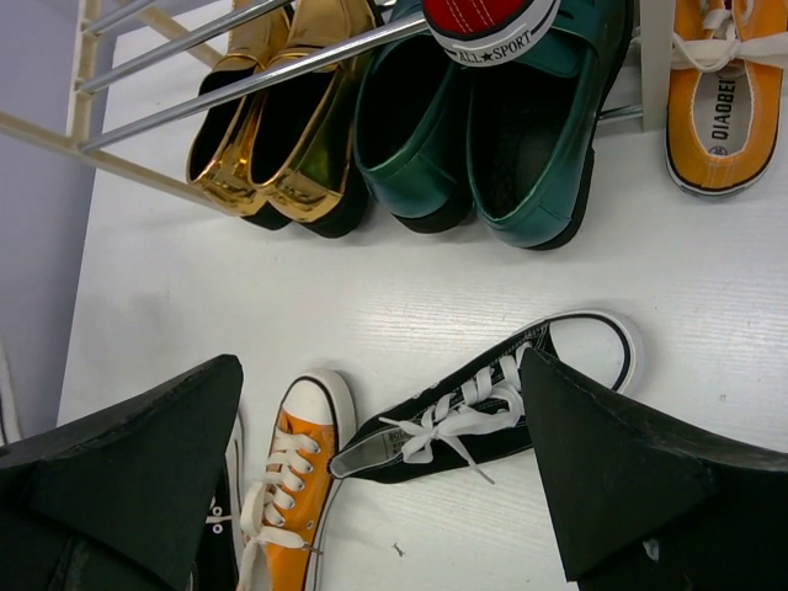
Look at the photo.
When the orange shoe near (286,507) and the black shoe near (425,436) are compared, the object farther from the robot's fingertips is the orange shoe.
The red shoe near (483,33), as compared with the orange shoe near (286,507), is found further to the right in the image.
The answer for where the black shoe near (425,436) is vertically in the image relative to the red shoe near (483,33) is down.
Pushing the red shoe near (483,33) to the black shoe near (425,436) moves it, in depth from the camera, farther
